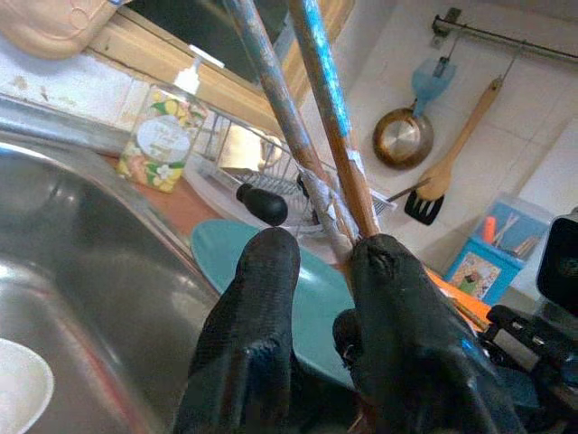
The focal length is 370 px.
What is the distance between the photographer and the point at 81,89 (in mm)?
475

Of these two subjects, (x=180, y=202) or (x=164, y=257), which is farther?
(x=180, y=202)

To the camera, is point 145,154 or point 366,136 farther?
point 366,136

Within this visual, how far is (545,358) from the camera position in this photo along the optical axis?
0.144m

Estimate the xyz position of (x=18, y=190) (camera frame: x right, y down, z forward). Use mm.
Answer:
(-285, -30, 377)

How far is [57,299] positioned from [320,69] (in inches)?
16.84

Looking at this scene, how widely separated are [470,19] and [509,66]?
0.146 m

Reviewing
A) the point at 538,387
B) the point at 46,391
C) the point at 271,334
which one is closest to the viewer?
the point at 271,334

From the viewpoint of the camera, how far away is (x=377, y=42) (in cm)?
92.2

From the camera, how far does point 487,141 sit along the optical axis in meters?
0.787

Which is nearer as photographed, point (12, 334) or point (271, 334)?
point (271, 334)

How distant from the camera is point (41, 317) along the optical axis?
1.251 ft

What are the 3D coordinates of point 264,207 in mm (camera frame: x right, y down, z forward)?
(-38, -15, 497)

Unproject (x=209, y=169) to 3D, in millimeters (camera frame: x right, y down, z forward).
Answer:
(-134, -81, 598)

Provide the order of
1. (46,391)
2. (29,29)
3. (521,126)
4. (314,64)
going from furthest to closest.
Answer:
(521,126) → (29,29) → (46,391) → (314,64)

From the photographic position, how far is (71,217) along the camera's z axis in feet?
1.298

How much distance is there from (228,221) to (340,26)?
0.646m

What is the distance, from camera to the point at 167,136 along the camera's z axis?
454 millimetres

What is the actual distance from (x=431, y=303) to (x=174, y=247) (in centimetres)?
32.3

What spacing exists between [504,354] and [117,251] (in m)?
0.356

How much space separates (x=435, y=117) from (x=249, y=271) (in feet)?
2.867

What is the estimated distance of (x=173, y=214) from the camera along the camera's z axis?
1.448 ft

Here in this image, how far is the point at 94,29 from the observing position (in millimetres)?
441
